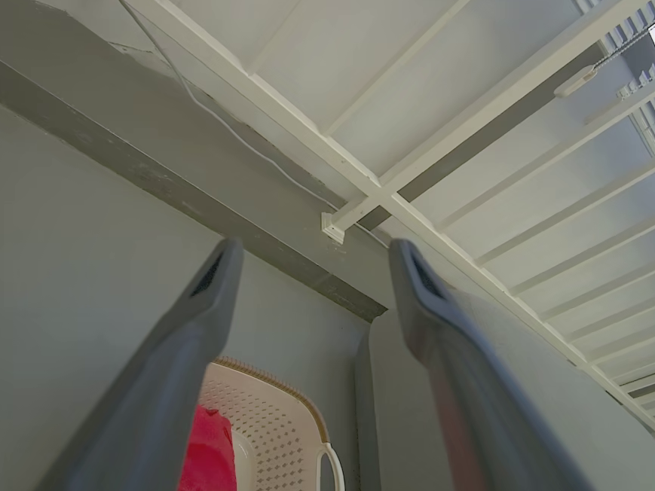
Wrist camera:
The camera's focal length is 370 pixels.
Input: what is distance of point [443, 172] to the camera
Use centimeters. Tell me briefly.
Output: Close to 104.8 cm.
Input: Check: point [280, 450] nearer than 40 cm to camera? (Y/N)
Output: N.
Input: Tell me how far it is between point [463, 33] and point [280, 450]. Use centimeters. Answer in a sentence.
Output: I get 93.1 cm.
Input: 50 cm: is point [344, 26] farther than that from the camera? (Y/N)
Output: Y.
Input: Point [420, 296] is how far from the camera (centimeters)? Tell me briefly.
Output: About 7.8 cm from the camera.
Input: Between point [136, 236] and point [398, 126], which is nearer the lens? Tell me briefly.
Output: Closer: point [136, 236]
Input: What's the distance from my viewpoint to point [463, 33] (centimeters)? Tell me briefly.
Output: Somewhere near 84.8 cm.
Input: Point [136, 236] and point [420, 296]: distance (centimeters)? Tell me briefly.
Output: Close to 63.7 cm.
